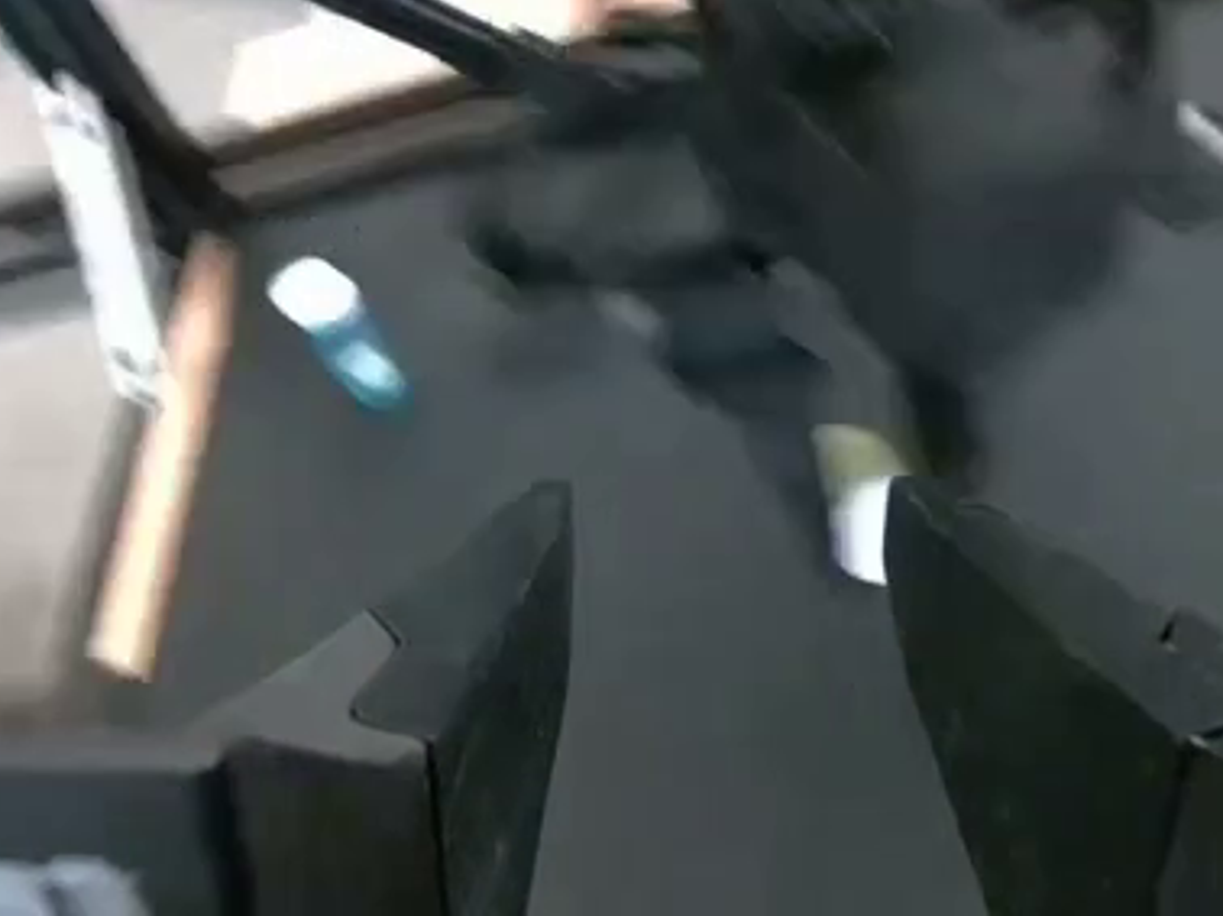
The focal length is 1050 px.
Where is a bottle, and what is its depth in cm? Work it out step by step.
Location: (315, 296)
Edge pixels: (290, 266), (402, 400)
Span in pixels = √((402 - 290)² + (400 - 266)²) = 175 px
Physical span ≈ 7.4 cm
Distance = focal length × physical span / span in pixels = 1050 × 7.4 / 175 = 44.4 cm
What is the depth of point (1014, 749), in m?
0.08
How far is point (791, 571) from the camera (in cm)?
35.3
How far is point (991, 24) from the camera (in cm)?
19.1
